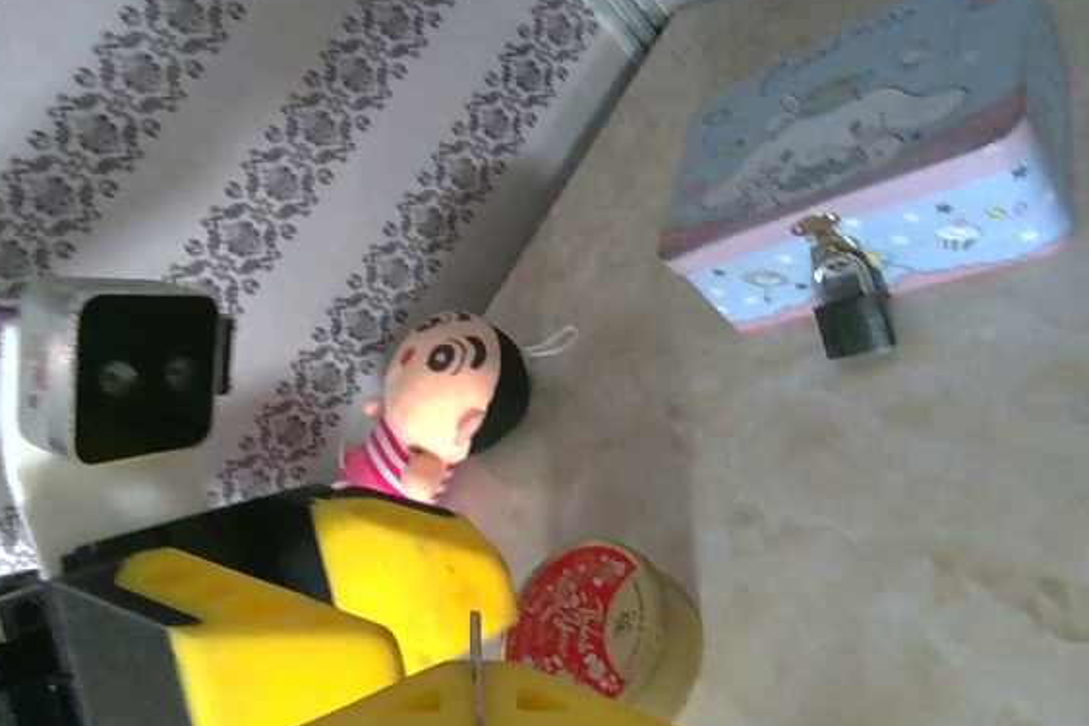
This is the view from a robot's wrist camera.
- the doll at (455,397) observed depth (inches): 20.4
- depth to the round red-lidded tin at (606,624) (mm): 359
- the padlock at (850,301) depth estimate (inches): 14.5
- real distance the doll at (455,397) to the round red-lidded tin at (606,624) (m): 0.207
